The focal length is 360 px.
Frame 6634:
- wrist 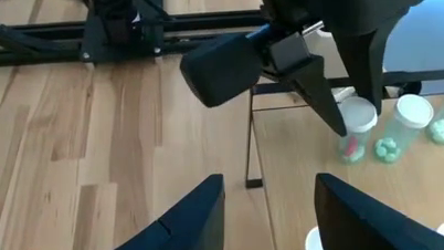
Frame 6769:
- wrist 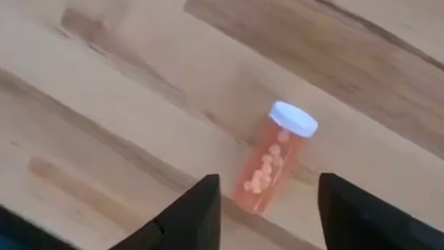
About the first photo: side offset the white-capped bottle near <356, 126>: 3.0 inches to the right
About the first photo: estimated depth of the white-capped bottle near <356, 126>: 10.5 inches
